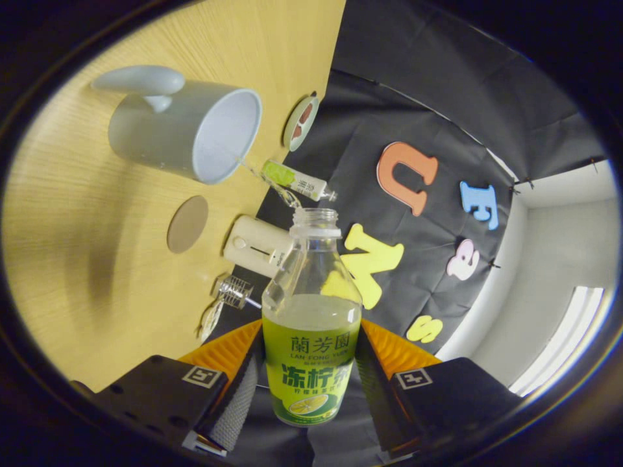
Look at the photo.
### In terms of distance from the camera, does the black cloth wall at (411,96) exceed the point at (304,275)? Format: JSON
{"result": true}

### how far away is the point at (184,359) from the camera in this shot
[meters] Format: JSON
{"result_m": 0.070}

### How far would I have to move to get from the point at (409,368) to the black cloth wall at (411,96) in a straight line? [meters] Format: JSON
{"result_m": 1.122}

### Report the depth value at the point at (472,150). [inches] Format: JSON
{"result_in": 30.6}

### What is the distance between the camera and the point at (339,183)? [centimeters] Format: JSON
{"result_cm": 77.2}

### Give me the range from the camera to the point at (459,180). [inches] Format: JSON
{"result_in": 32.4}

